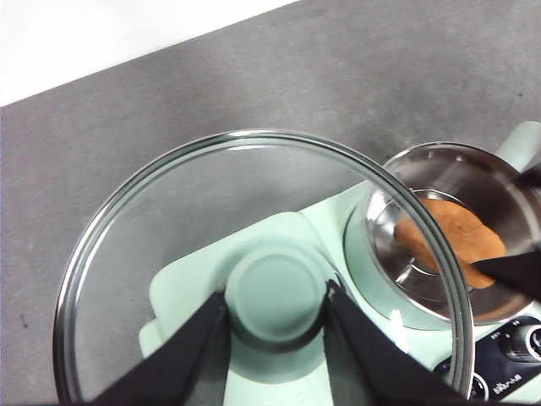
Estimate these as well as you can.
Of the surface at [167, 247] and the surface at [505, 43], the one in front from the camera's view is the surface at [167, 247].
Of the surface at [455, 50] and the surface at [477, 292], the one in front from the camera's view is the surface at [477, 292].
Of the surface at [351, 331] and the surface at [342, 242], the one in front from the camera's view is the surface at [351, 331].
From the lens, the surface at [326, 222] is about 0.399 m away.
